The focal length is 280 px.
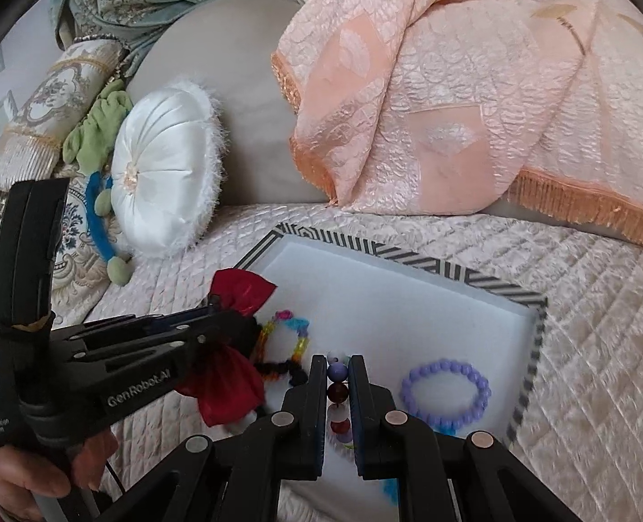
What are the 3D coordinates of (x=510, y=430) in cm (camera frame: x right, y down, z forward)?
(12.5, 10.8, 12.5)

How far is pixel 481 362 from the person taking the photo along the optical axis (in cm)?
19.0

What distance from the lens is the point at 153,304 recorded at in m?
0.41

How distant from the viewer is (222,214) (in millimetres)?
574

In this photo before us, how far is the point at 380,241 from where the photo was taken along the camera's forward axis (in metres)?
0.34

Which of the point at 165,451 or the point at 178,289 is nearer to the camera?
the point at 165,451

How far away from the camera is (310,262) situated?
348 millimetres

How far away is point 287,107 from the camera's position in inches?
16.11

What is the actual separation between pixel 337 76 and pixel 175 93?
1.112ft

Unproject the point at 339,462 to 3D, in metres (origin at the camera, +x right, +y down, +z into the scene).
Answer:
(0.012, 0.151, 0.169)

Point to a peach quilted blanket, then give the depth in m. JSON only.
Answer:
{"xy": [441, 87], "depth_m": 0.255}

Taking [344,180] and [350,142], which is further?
[344,180]

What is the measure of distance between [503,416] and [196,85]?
668mm

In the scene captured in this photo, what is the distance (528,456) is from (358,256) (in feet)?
0.87

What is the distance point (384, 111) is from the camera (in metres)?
0.32

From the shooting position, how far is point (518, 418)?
126 mm

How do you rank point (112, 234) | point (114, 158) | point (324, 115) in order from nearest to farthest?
point (324, 115), point (114, 158), point (112, 234)

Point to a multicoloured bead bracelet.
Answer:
(339, 380)

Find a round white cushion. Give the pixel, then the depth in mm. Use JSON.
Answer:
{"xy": [165, 172], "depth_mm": 418}

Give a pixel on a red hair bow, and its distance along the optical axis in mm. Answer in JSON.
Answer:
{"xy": [240, 291], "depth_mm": 194}

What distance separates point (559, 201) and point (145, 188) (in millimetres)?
653

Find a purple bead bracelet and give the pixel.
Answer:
[446, 393]

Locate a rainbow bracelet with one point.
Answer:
(285, 335)
